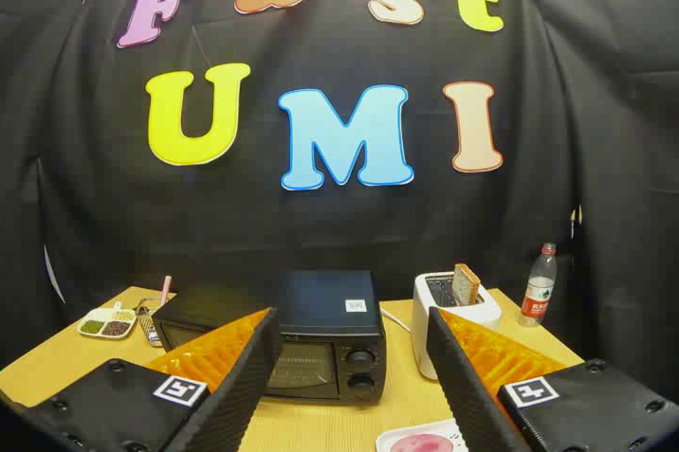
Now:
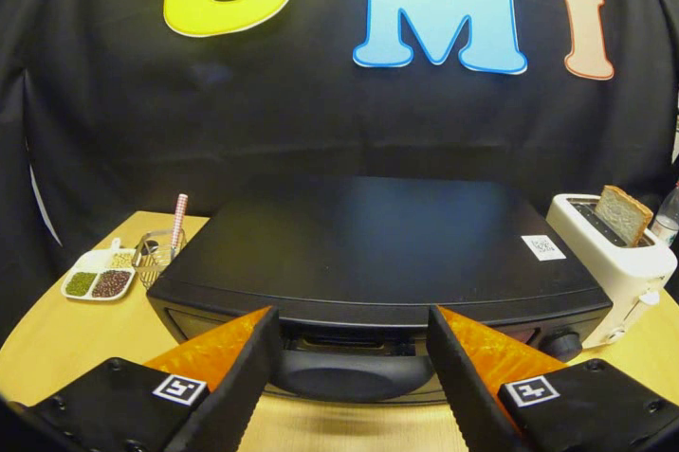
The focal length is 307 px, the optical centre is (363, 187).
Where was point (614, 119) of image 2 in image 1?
[513, 199]
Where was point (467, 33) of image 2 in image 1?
[364, 156]
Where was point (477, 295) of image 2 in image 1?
[301, 326]
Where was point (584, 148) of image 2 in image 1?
[476, 232]
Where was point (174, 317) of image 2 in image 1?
[170, 333]
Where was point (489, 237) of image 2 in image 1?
[328, 302]
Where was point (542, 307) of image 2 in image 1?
[333, 334]
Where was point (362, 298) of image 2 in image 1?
hidden
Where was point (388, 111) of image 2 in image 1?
[307, 221]
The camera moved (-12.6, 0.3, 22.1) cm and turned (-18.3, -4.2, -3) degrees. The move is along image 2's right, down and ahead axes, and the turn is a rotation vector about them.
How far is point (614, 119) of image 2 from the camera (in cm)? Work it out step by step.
Same point in image 1: (513, 199)
Lens distortion: too large to triangulate
Estimated depth ≈ 54.2 cm
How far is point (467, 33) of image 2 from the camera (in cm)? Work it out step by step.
Same point in image 1: (364, 156)
Lens distortion: too large to triangulate
Estimated depth ≈ 47.5 cm
